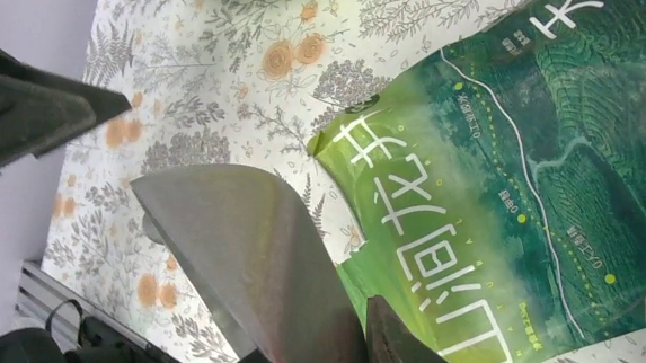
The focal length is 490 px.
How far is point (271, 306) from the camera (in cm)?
10.1
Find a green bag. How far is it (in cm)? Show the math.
Position in the image: (575, 170)
Endpoints: (524, 5), (622, 332)
Apparent size = √((622 − 524)² + (332 − 5)²) = 341 px
Real size ≈ 19.4 cm
Distance from the camera = focal length × real size / apparent size = 490 × 19.4 / 341 = 27.9 cm
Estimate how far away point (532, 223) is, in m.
0.271
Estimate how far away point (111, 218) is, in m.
0.623
